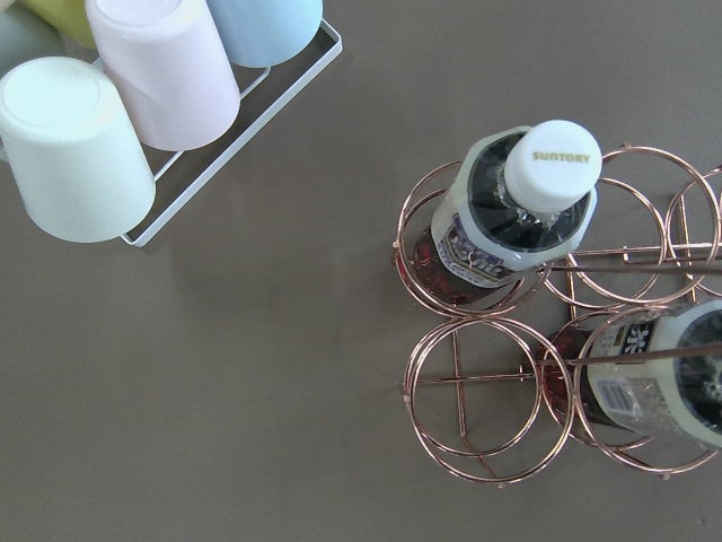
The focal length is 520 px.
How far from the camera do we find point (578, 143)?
18.7 centimetres

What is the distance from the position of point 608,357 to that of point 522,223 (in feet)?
0.320

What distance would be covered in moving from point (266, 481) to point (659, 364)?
0.280 metres

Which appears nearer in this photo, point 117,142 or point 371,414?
point 117,142

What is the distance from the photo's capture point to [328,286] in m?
0.401

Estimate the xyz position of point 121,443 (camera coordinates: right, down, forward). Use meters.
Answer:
(-0.181, 0.127, 0.394)

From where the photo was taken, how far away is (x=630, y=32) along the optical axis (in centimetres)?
41.1

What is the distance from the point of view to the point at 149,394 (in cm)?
39.7

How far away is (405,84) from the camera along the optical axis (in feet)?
1.357

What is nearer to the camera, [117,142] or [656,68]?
[117,142]

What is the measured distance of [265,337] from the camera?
0.399 m

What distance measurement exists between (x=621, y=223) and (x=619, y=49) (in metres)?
0.138

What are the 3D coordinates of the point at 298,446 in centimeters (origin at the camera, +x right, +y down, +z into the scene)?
(-4.7, 12.8, 39.0)

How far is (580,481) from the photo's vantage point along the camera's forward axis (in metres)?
0.381

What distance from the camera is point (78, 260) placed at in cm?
40.9

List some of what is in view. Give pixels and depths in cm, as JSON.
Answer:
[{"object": "cup rack", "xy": [235, 140], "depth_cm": 41.1}]

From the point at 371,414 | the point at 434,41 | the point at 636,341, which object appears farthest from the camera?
the point at 434,41

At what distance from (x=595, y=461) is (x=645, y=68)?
0.302 meters
